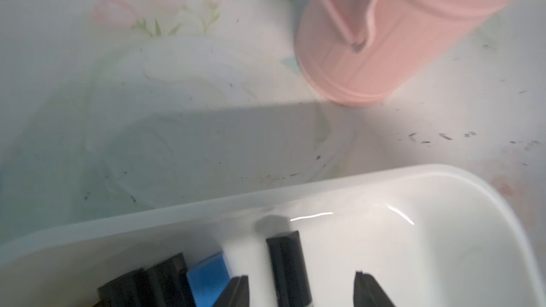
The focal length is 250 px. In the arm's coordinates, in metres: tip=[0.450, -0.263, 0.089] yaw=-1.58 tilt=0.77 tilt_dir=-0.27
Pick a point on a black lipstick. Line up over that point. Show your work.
Black lipstick: at (291, 285)
Where the gripper would land: (277, 254)
Offset right in the picture ~ 0.009 m
Offset up in the picture ~ -0.015 m
Picture right, in the arm's axes = (cos(yaw), sin(yaw)) = (cos(-1.58), sin(-1.58)) = (-0.009, -1.000)
Picture up, in the arm's axes = (-sin(yaw), cos(yaw)) = (1.000, -0.009)
Move = offset right * picture right + offset up * picture up = 0.009 * (-0.009, -1.000) + (-0.015) * (1.000, -0.009) = (-0.015, -0.009) m
New position = tip + move = (0.450, -0.263) + (-0.015, -0.009) = (0.435, -0.272) m
Length of the move = sqrt((-0.015)**2 + (-0.009)**2) = 0.017 m
Already lined up (within 0.02 m)? 0.017 < 0.02, so yes
